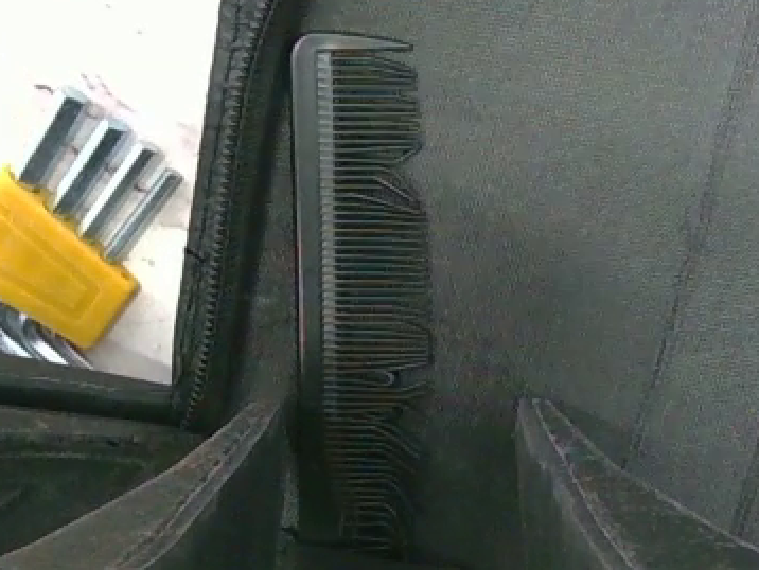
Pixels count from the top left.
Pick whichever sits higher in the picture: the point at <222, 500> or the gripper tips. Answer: the gripper tips
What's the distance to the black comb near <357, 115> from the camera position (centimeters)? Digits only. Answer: 14.1
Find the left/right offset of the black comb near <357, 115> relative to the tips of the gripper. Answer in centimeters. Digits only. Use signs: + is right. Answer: -0.6
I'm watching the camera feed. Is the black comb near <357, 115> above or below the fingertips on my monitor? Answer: above
